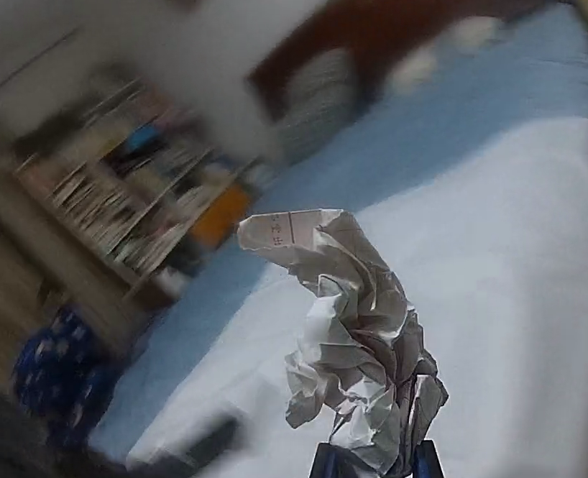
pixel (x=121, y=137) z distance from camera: 3.2 meters.
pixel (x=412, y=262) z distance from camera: 0.6 meters.
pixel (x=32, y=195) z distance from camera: 2.7 meters.
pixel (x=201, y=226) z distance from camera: 3.0 meters.
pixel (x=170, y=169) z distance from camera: 3.3 meters.
